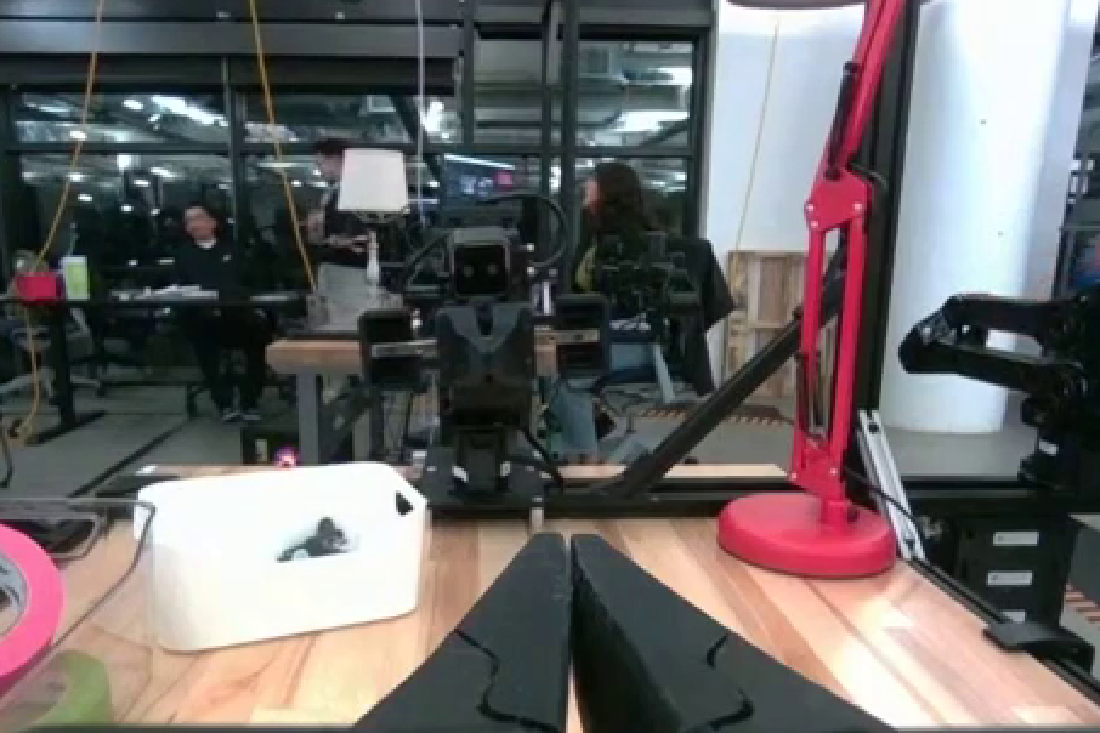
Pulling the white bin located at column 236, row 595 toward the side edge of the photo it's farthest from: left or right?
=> Right.
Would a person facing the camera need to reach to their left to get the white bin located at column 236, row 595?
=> No.
